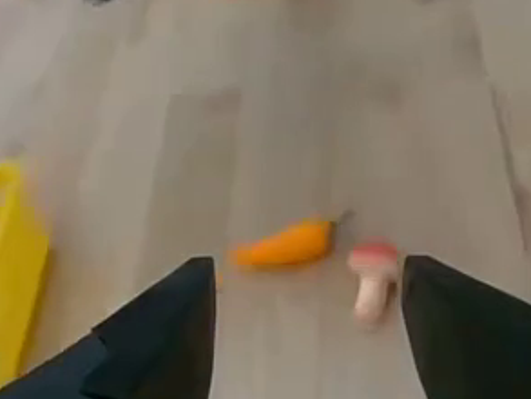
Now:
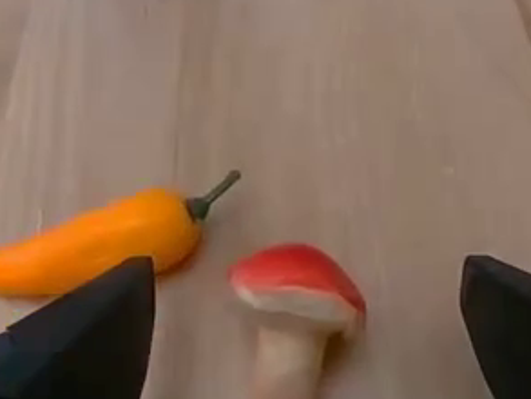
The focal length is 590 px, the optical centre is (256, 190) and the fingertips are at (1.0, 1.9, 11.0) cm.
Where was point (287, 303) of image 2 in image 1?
[371, 266]
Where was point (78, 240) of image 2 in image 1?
[281, 241]
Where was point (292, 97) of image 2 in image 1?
[375, 170]
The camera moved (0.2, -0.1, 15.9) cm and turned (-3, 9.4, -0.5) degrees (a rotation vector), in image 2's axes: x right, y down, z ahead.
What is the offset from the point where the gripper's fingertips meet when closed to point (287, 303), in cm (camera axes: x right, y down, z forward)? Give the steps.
Match in image 1: (371, 266)
Lens distortion: small
Corrected for the turn = (371, 266) rotated by (3, -9.4, 0.5) degrees = (272, 234)
Shift in y = 234 - 303 = -69 px
Pixels from centre = 234 - 190 = 44 px
Depth = (focal length · move down - pixels from centre · move ahead) / shift = (590 · (-0.1) - 44 · 15.9) / (-69) = (-59 - 699.6) / (-69) = -758.6 / (-69) = 11.0 cm
Right of the camera = (x - centre x) · depth / focal length = (287 - 256) · 11.0 / 590 = 0.6 cm
Down from the camera = (y - centre y) · depth / focal length = (303 - 190) · 11.0 / 590 = 2.1 cm
Offset = (right, down, depth) - fingertips = (0.6, 2.1, 11.0) - (1.0, 1.9, 11.0) = (-0.4, 0.2, 0.0) cm
Between the fingers? yes
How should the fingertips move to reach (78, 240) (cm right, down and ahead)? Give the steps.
Match in image 1: (281, 241)
Lens distortion: small
Corrected for the turn = (281, 241) rotated by (3, -9.4, 0.5) degrees = (184, 210)
Shift in x = 184 - 78 = 106 px
Pixels from centre = 184 - 256 = -72 px
Depth = (focal length · move right - pixels from centre · move ahead) / shift = (590 · 0.2 - (-72) · 15.9) / 106 = (118 - (-1144.8)) / 106 = 1262.8 / 106 = 11.9 cm
Right of the camera = (x - centre x) · depth / focal length = (78 - 256) · 11.9 / 590 = -3.6 cm
Down from the camera = (y - centre y) · depth / focal length = (240 - 190) · 11.9 / 590 = 1.0 cm
Offset = (right, down, depth) - fingertips = (-3.6, 1.0, 11.9) - (1.0, 1.9, 11.0) = (-4.6, -0.9, 0.9) cm
Between the fingers? maybe
